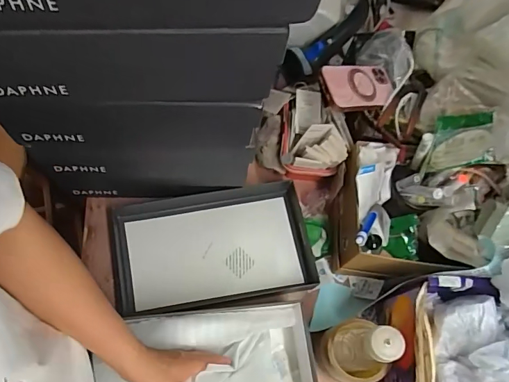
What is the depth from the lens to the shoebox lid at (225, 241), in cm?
66.3
